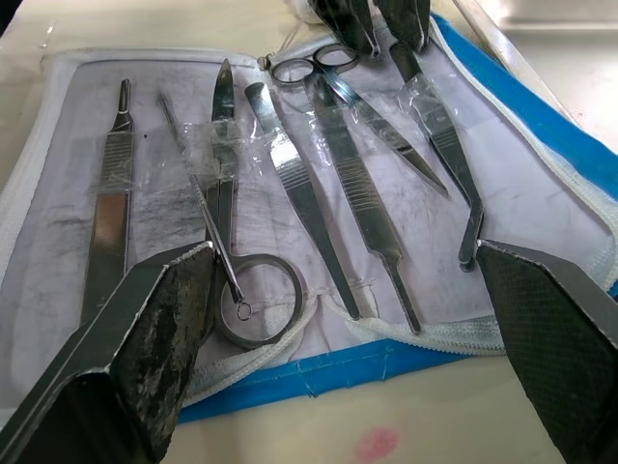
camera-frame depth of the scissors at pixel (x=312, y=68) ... 16.4 cm.
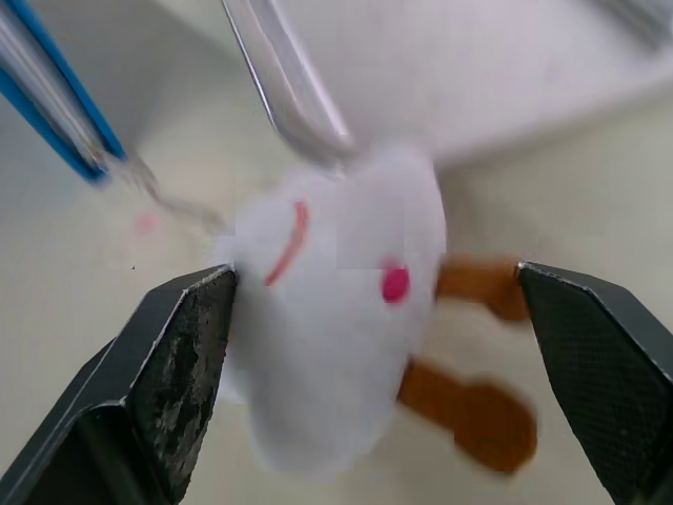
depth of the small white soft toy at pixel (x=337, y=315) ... 9.2 cm.
